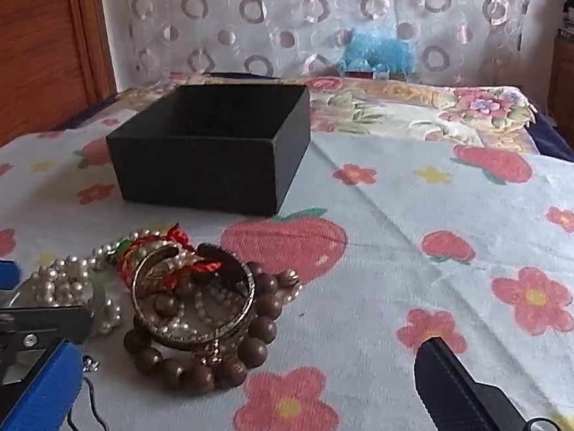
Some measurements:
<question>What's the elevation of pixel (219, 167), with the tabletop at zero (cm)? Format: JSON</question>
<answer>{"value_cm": 3.6}</answer>
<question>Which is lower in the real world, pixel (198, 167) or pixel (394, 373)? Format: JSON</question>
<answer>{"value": "pixel (394, 373)"}</answer>
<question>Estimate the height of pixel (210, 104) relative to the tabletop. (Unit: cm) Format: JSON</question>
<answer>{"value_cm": 3.8}</answer>
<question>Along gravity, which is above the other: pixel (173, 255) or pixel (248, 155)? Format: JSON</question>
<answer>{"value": "pixel (248, 155)"}</answer>
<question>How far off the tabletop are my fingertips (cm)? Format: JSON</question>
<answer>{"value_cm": 5.5}</answer>
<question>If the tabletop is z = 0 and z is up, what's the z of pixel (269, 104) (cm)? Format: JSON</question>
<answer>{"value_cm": 3.9}</answer>
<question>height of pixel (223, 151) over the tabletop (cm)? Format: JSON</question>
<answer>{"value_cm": 4.9}</answer>
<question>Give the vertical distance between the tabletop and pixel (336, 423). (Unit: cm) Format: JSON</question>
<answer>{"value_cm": 0.0}</answer>
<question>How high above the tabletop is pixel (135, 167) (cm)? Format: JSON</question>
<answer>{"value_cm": 3.3}</answer>
